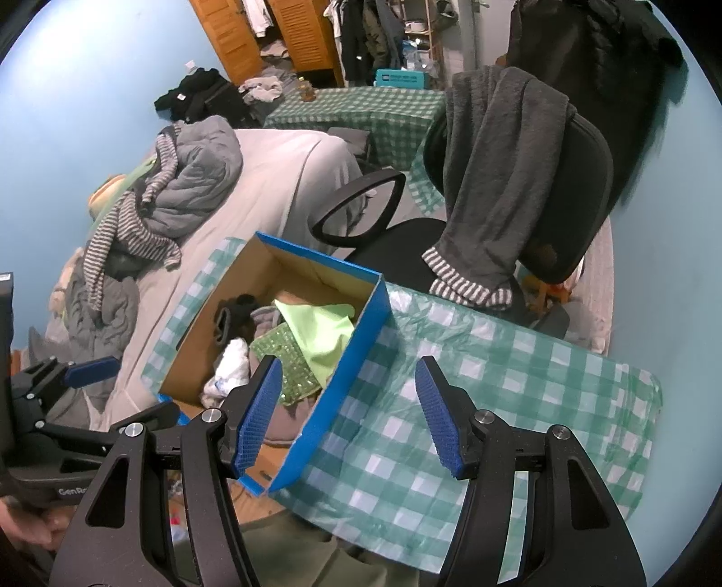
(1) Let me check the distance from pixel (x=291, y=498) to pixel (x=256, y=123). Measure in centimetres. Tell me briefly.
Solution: Measured point to point, pixel (x=291, y=498) and pixel (x=256, y=123) are 221.3 centimeters apart.
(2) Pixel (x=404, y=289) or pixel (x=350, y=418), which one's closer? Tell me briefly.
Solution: Of pixel (x=350, y=418) and pixel (x=404, y=289), the one in front from the camera's view is pixel (x=350, y=418).
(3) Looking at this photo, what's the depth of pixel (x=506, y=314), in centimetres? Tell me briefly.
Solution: Seen from the camera, pixel (x=506, y=314) lies at a depth of 58.5 centimeters.
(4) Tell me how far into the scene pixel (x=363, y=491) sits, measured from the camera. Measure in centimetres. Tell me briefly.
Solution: Relative to the camera, pixel (x=363, y=491) sits at a depth of 31.3 centimeters.
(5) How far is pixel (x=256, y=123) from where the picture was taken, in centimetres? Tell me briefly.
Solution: The distance from the camera to pixel (x=256, y=123) is 173.9 centimeters.
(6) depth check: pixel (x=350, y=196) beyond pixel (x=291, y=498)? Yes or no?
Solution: Yes.
